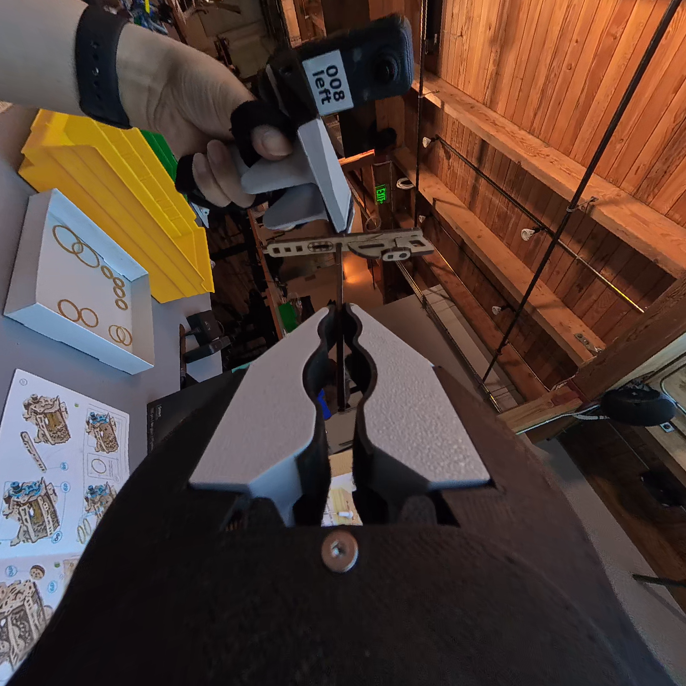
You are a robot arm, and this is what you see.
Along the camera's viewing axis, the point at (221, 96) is 0.2 m out.
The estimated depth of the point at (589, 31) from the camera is 2.1 m.
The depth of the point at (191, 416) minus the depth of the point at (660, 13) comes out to -1.6 m.
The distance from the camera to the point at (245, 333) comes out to 2.6 m.
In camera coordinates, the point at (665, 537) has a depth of 3.1 m.
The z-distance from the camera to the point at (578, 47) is 2.2 m.
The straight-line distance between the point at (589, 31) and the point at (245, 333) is 3.3 m.
